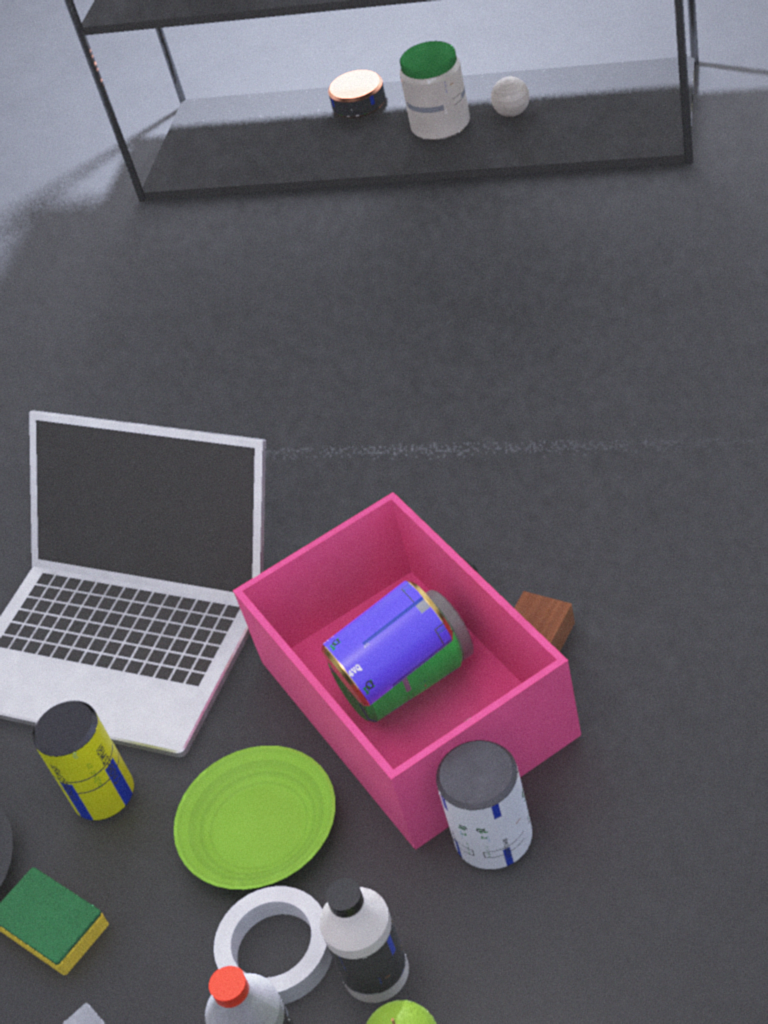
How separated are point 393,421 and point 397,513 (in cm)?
27.8

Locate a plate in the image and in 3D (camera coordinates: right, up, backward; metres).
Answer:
(254, 817), at (-0.128, -0.301, -1.515)

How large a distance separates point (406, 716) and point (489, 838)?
21.2cm

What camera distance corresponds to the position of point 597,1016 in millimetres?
1311

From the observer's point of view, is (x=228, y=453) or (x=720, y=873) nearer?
(x=720, y=873)

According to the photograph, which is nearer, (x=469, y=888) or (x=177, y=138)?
(x=469, y=888)

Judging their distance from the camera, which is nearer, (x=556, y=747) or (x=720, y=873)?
(x=720, y=873)

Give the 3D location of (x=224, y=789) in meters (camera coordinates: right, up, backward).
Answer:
(-0.160, -0.278, -1.539)

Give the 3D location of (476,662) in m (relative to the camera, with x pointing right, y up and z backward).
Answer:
(0.096, -0.156, -1.595)

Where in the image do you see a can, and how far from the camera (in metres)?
(484, 804), 1.351 metres

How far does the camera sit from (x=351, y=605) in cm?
167.5

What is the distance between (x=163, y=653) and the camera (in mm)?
1676

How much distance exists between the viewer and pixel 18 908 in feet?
4.820

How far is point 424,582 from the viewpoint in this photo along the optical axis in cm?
167.8

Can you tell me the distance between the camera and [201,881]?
4.860ft

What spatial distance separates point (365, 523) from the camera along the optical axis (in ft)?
5.301

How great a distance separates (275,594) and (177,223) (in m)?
0.868

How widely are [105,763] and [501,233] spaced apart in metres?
0.965

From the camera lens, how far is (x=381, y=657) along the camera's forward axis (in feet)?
4.729
